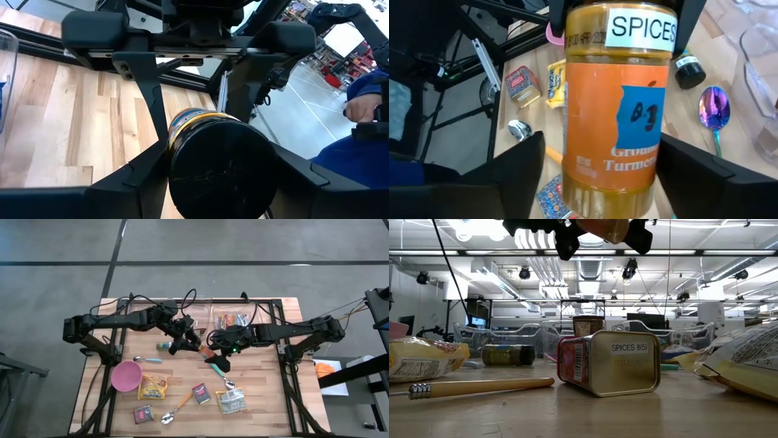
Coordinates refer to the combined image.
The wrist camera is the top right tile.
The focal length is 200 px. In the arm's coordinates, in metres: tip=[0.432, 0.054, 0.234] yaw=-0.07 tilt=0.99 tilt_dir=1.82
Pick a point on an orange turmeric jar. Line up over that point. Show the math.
Orange turmeric jar: at (617, 109)
Where the gripper would land: (601, 141)
Error right in the image ~ 0.019 m
Error up in the image ~ -0.004 m
Image right, in the arm's axes = (cos(yaw), sin(yaw)) = (cos(-0.07), sin(-0.07)) = (0.998, -0.070)
Image up, in the arm's axes = (-sin(yaw), cos(yaw)) = (0.070, 0.998)
Move = error right * image right + error up * image up = 0.019 * (0.998, -0.070) + (-0.004) * (0.070, 0.998) = (0.019, -0.005) m
Goal = tip + move = (0.432, 0.054) + (0.019, -0.005) = (0.451, 0.049) m
Length of the move = sqrt(0.019**2 + (-0.005)**2) = 0.01965 m
Lined up before the move (within 0.02 m)? 0.01965 < 0.02, so yes
